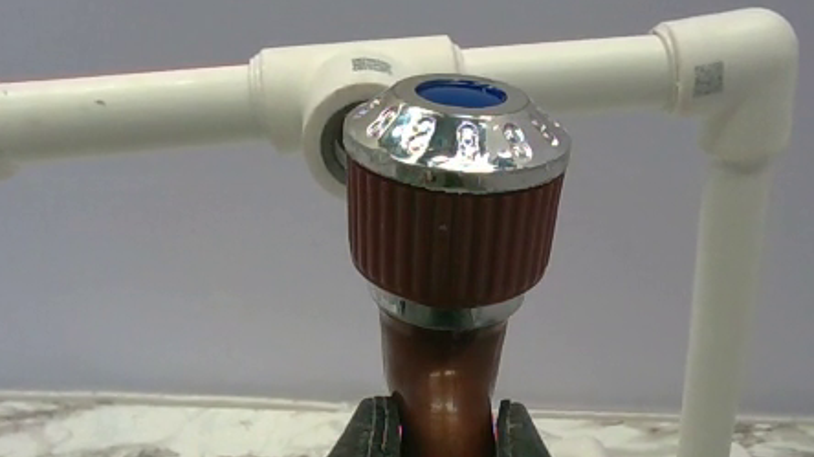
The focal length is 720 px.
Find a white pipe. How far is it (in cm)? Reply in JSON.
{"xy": [186, 107], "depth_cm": 21.5}
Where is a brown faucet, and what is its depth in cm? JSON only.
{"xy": [453, 158], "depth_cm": 10.5}
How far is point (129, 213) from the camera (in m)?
0.645
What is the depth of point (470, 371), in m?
0.129
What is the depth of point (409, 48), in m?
0.220
